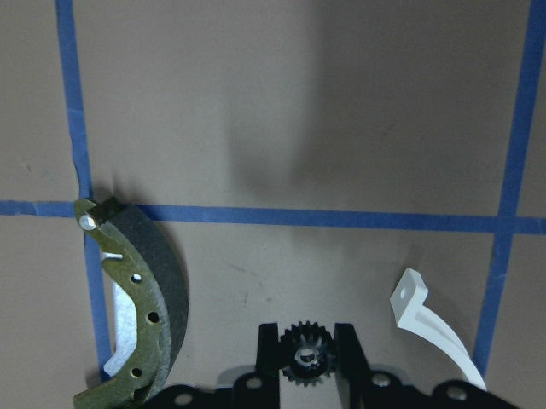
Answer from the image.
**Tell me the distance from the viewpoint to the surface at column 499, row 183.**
215 mm

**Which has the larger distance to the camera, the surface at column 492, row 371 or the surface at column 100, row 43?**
the surface at column 492, row 371

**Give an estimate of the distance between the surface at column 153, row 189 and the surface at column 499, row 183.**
194 mm

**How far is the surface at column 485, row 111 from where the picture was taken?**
205 mm

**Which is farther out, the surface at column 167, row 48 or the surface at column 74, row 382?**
the surface at column 74, row 382

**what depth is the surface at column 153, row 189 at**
230 mm

